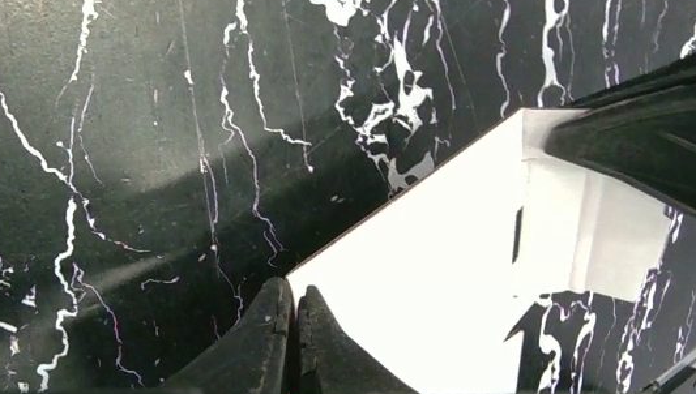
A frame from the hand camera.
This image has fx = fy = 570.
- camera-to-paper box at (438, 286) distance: 0.227 m
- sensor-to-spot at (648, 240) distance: 0.243 m
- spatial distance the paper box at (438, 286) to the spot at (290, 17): 0.116 m
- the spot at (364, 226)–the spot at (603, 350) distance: 0.313 m
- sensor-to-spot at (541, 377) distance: 0.364 m
